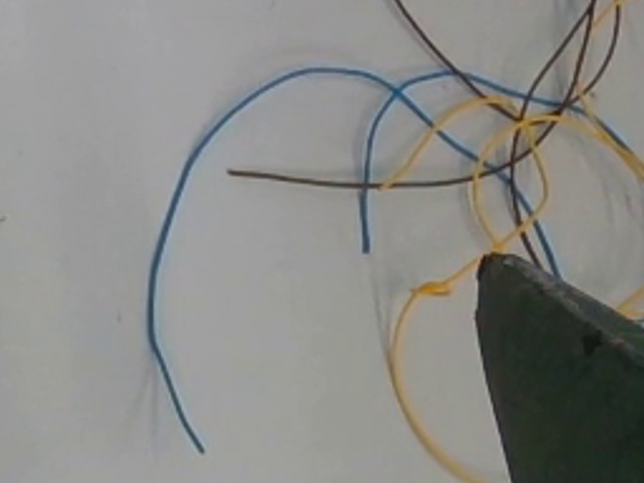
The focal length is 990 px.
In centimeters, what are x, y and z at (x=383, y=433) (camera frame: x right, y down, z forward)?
(2.2, 7.2, 38.7)

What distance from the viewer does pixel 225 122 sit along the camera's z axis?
1.260 feet

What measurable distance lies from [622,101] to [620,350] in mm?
362

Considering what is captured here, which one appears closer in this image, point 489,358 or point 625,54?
point 489,358

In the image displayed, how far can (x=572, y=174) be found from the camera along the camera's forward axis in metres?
0.433

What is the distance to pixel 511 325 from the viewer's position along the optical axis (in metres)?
0.139

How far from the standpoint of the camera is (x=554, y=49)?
0.441 m

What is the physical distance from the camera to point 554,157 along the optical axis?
432 mm

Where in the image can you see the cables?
(524, 134)

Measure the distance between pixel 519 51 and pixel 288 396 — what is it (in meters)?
0.181

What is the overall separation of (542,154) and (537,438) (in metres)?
0.313

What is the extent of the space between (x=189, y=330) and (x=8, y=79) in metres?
0.117

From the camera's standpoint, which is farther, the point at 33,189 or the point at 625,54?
the point at 625,54

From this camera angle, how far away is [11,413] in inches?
13.44

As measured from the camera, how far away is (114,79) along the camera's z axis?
37.2 cm

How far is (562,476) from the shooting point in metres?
0.122

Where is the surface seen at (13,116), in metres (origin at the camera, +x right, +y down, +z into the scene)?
(-0.116, -0.047, 0.357)

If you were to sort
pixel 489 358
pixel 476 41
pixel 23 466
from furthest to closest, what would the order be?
1. pixel 476 41
2. pixel 23 466
3. pixel 489 358
